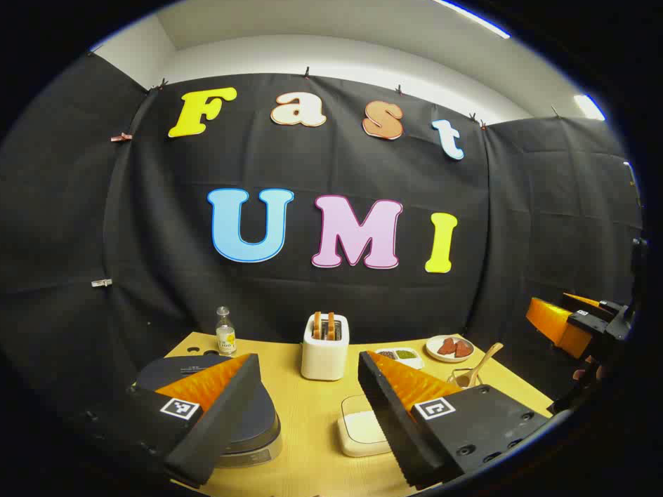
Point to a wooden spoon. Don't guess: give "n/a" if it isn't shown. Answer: (484,361)
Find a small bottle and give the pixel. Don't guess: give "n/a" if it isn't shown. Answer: (225,333)
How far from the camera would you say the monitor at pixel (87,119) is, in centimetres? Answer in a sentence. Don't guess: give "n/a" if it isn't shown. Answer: n/a
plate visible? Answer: yes
